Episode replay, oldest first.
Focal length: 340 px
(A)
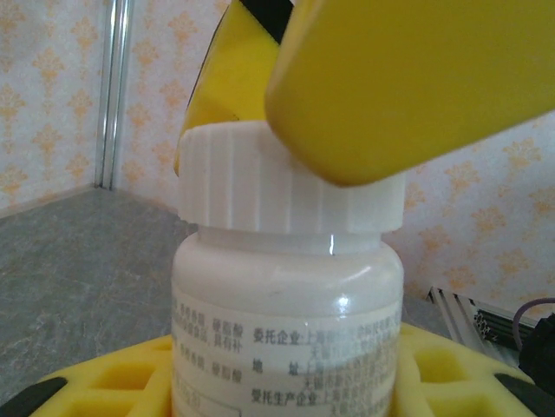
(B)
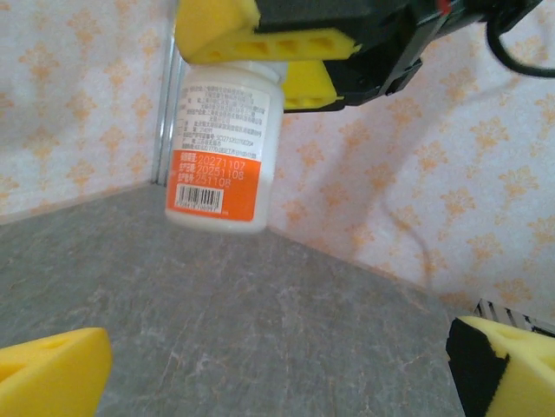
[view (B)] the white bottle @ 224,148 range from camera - 0.126 meters
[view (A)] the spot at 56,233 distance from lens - 0.514 meters
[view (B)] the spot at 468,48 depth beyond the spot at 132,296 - 0.127 meters
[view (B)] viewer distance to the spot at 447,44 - 0.548 meters
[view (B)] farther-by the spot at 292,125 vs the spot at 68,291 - 0.285 meters
